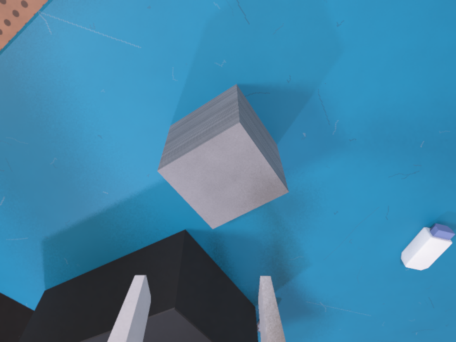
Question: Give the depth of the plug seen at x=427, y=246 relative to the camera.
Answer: About 11.5 in

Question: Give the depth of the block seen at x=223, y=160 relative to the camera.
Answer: About 7.4 in

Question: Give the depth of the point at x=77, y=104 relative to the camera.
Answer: About 9.0 in

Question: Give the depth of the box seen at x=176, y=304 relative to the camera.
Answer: About 9.3 in

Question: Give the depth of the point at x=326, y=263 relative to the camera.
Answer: About 12.8 in

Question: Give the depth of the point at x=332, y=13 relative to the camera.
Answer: About 7.7 in

